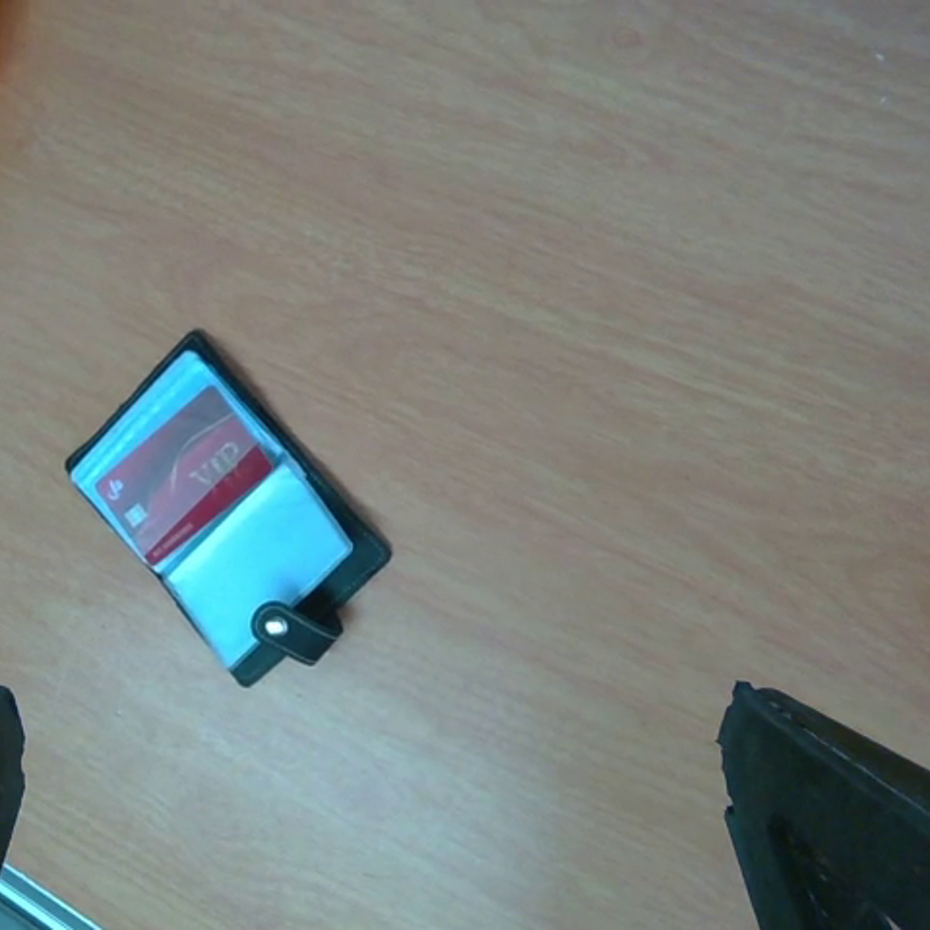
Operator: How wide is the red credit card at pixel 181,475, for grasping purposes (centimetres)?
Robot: That'd be about 5.4 centimetres.
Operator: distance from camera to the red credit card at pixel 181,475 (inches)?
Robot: I'd estimate 15.2 inches.
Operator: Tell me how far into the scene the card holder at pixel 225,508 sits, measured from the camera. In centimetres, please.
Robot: It's about 38.1 centimetres away.
